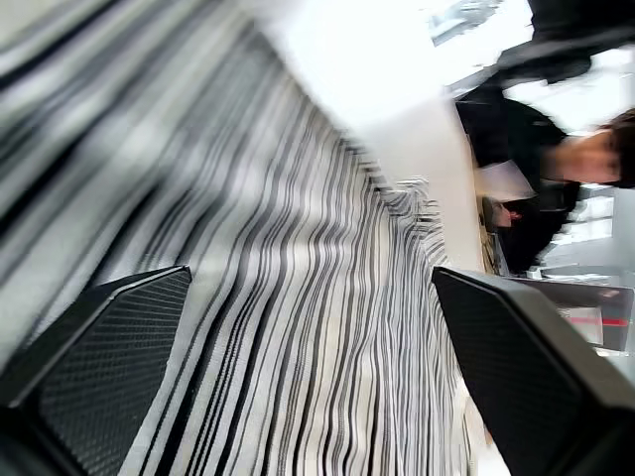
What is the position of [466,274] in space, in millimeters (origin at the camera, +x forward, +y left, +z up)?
(85, -43, -5)

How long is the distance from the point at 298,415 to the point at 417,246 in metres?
0.233

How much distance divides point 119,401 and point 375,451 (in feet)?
0.544

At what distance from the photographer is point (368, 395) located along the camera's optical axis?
18.9cm

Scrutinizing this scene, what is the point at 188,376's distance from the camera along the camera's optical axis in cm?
10.6

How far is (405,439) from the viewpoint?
0.712ft

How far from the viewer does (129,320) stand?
2.73 inches

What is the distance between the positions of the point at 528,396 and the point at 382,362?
0.525 ft

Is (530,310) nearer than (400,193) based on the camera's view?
Yes

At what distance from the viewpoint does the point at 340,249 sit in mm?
198

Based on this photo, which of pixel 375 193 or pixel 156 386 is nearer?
pixel 156 386

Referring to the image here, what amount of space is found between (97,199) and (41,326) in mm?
39

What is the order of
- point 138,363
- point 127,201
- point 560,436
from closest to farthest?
point 560,436 → point 138,363 → point 127,201

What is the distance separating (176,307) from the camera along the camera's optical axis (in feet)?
0.293

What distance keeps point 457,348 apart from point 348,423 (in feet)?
0.348

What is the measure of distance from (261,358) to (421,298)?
216 millimetres

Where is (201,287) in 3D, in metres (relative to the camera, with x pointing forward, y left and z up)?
(0.115, 0.043, -0.012)

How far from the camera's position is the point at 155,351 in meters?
0.080

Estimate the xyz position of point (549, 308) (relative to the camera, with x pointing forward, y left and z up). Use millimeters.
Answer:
(62, -48, -11)

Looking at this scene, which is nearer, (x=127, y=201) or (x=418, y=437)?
(x=127, y=201)

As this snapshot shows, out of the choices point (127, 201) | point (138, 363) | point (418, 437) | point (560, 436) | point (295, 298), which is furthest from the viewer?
point (418, 437)

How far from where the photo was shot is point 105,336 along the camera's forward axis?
0.204 ft

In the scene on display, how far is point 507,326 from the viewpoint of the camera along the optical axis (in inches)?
2.53
